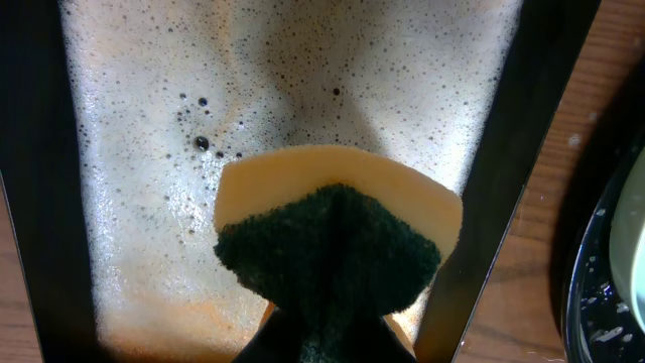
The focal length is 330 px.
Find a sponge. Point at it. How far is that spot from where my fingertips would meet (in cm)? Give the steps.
Where the fingertips would meet: at (320, 298), depth ≈ 9.5 cm
Sponge: at (339, 223), depth ≈ 6.9 cm
Forward = object depth - fingertip depth = 6.9 - 9.5 = -2.6 cm
Right of the fingertips ≈ 0.4 cm
Down from the fingertips ≈ -2.5 cm
Distance = √(forward² + right² + down²) = √((-2.6)² + 0.4² + (-2.5)²) = 3.6 cm
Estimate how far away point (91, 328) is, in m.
0.172
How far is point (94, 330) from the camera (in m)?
0.174
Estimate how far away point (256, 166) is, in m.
0.077
